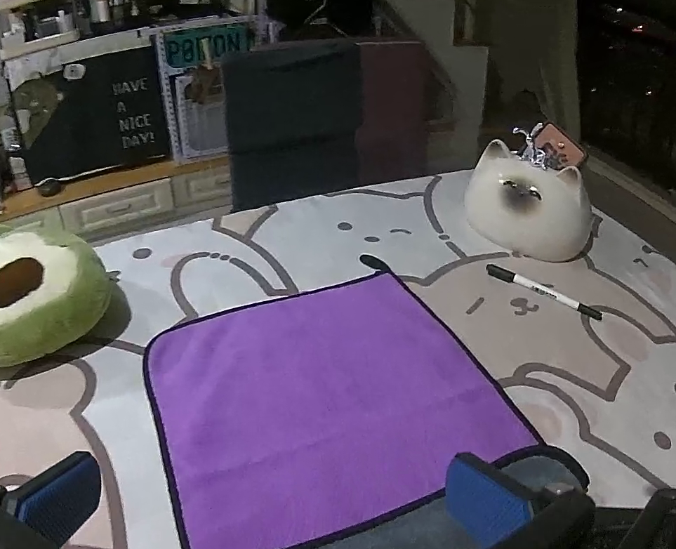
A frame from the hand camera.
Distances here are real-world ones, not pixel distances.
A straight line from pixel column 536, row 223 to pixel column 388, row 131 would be 1.64 m long.
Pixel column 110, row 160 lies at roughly 1.99 m from the camera.
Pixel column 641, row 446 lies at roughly 0.39 m from the camera.
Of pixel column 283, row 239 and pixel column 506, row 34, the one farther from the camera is pixel column 506, row 34.
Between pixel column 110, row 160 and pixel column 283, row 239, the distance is 1.66 m.
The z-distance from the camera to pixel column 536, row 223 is 0.60 m.
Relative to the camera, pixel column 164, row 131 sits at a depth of 2.03 m.
